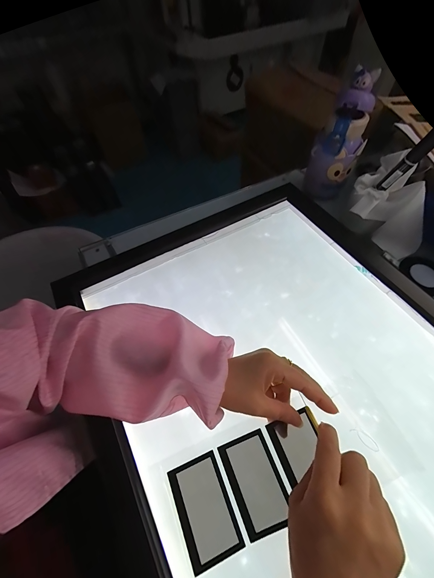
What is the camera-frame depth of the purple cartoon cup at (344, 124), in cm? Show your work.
Opposite edges: (379, 68), (312, 197)
Physical size across the view ≈ 27.9 cm
Apparent size = √((379 − 312)² + (197 − 68)²) = 145 px
Focal length ≈ 250 px
Distance = focal length × physical size ÷ apparent size = 250 × 27.9 ÷ 145 = 48.1 cm
